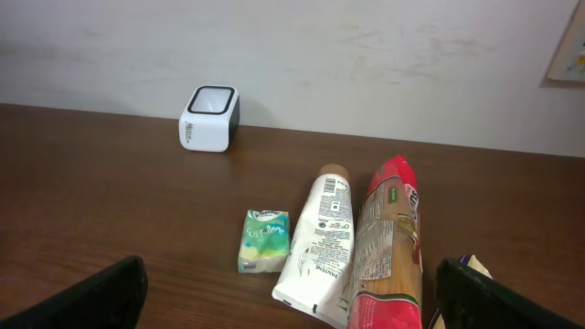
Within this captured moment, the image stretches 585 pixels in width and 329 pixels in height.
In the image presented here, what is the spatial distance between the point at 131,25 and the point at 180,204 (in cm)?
42.0

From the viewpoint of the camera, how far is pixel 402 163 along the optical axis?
385mm

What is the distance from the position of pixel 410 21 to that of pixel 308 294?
47.2 centimetres

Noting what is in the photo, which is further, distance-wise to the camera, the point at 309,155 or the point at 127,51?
the point at 127,51

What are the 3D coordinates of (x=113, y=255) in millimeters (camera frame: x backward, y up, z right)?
(-320, -100, -192)

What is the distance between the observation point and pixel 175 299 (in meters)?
0.276

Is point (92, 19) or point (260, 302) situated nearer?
point (260, 302)

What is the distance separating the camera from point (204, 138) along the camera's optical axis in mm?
528

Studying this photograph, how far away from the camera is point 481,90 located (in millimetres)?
531

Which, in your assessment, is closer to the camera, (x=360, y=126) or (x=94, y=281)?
(x=94, y=281)

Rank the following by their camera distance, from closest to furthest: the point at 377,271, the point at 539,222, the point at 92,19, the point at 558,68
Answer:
the point at 377,271 → the point at 539,222 → the point at 558,68 → the point at 92,19

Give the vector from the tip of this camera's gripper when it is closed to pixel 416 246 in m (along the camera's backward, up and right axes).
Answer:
(-0.163, -0.037, 0.110)

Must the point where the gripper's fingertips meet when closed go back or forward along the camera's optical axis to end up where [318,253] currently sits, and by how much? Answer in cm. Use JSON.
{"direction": "forward", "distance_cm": 18.8}

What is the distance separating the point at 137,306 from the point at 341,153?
483 mm

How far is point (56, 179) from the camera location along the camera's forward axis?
17.58 inches

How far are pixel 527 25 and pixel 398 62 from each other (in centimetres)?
19.8

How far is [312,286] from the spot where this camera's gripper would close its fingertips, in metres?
0.176

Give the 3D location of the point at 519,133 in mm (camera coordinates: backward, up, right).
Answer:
(-556, 56, 435)

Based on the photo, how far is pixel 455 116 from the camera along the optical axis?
1.847ft

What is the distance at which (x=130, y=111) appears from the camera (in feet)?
2.260

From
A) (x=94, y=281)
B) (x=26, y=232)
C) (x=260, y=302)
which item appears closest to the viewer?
(x=94, y=281)

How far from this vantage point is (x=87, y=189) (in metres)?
0.425

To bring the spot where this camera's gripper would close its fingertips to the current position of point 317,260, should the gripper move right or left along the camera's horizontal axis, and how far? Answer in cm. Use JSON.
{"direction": "right", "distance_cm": 2.6}

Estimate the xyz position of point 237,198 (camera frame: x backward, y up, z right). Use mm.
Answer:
(-419, -50, -74)

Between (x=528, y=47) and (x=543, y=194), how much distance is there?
240 mm

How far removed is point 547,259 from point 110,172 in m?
0.604

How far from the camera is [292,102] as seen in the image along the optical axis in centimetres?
61.4
